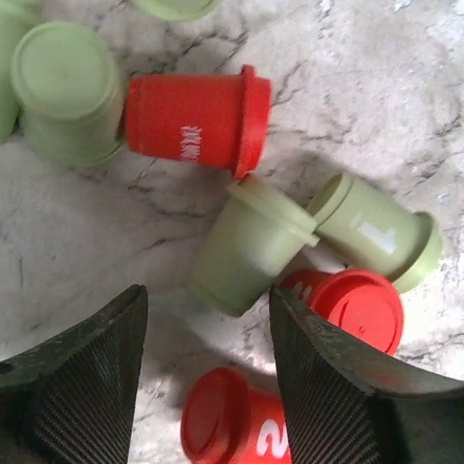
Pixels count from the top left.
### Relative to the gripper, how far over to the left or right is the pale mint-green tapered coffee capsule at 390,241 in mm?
68mm to the right.

